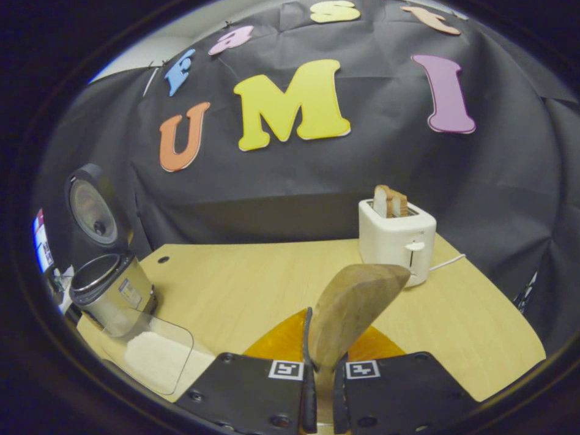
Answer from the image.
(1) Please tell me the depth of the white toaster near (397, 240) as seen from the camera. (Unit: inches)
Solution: Looks like 12.1 inches.
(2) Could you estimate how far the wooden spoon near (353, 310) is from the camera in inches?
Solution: Somewhere near 2.7 inches.
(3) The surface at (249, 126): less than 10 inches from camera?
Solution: No
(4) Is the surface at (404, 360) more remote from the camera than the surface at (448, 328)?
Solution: No
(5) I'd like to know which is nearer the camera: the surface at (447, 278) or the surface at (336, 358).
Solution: Pretty sure it's the surface at (336, 358).
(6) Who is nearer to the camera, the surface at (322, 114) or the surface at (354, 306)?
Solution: The surface at (354, 306) is nearer.
